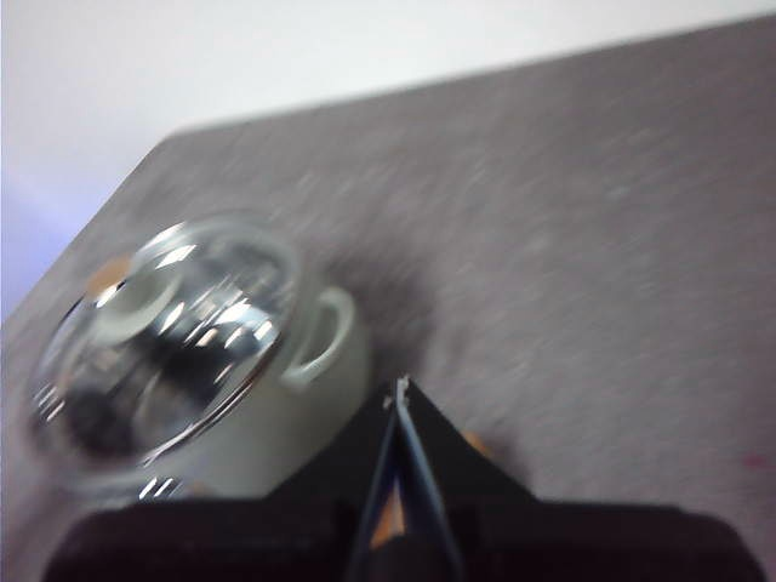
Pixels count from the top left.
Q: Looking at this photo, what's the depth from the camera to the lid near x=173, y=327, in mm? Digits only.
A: 506
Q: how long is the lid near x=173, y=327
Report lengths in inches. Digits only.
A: 8.6
